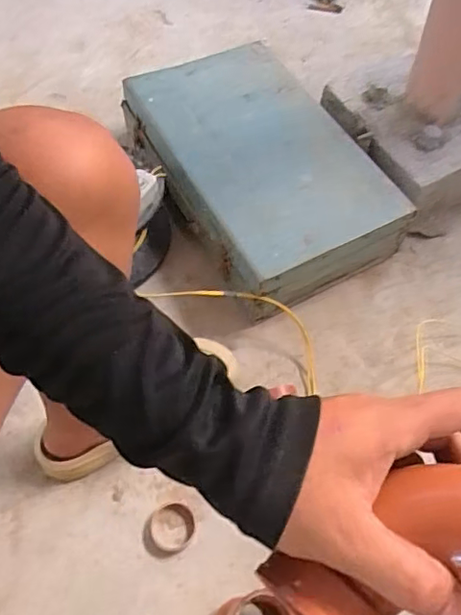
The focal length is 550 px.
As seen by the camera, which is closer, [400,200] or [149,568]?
[149,568]

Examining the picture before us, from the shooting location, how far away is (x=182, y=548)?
0.731m

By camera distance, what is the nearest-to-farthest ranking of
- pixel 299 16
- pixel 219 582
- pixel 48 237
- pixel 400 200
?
1. pixel 48 237
2. pixel 219 582
3. pixel 400 200
4. pixel 299 16

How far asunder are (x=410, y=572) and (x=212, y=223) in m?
0.671

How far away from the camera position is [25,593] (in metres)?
0.707

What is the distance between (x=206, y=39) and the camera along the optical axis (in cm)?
123.9

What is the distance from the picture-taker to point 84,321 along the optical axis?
274 mm

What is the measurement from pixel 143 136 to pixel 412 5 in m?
0.841

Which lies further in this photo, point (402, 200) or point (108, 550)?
point (402, 200)

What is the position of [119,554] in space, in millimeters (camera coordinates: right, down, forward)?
(-135, 301, 730)

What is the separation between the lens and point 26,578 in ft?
2.343

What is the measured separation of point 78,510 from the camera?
751mm

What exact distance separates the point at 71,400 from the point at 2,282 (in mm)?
69

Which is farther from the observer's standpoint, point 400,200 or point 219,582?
point 400,200

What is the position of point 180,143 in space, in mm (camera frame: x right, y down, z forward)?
(-84, -279, 908)

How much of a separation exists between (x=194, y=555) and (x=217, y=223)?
1.484 ft

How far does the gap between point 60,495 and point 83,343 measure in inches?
21.82

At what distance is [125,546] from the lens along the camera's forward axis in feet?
2.408

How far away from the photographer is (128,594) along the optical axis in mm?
711

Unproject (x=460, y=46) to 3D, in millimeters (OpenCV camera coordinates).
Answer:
(377, -428, 838)

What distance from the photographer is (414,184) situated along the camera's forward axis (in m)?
0.923

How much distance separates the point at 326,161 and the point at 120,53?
60.0 centimetres

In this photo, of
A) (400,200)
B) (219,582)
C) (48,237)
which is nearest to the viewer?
(48,237)
